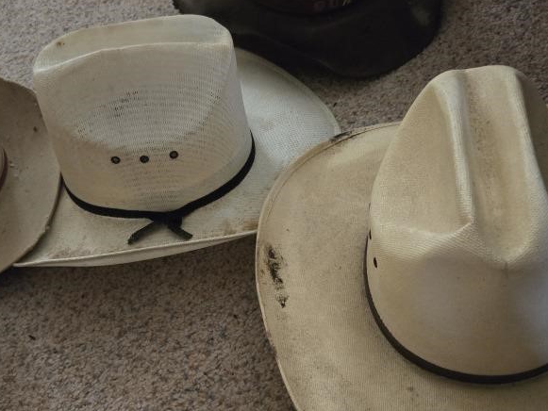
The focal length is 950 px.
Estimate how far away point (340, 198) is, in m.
0.837
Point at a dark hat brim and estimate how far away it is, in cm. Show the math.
Location: (339, 30)
Edge pixels: (182, 12), (441, 3)
Apparent span = sqrt((441 - 182)^2 + (12 - 3)^2) = 259 px
Actual span: about 28.1 cm
Depth = focal length * actual span / apparent span = 950 * 28.1 / 259 = 103.1 cm
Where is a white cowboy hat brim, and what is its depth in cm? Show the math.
Location: (222, 217)
Edge pixels: (19, 266), (323, 104)
Apparent span = sqrt((323 - 19)^2 + (266 - 104)^2) = 344 px
Actual span: about 33.2 cm
Depth = focal length * actual span / apparent span = 950 * 33.2 / 344 = 91.7 cm
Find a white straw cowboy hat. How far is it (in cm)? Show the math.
Location: (165, 137)
Edge pixels: (17, 264), (301, 85)
Apparent span = sqrt((301 - 17)^2 + (264 - 85)^2) = 336 px
Actual span: about 30.6 cm
Depth = focal length * actual span / apparent span = 950 * 30.6 / 336 = 86.5 cm
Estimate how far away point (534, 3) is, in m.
1.078
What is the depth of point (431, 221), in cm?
68.2
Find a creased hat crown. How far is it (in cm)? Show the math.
Location: (482, 229)
Edge pixels: (471, 70), (493, 373)
Apparent span = sqrt((493 - 471)^2 + (373 - 70)^2) = 304 px
Actual span: about 21.9 cm
Depth = focal length * actual span / apparent span = 950 * 21.9 / 304 = 68.4 cm
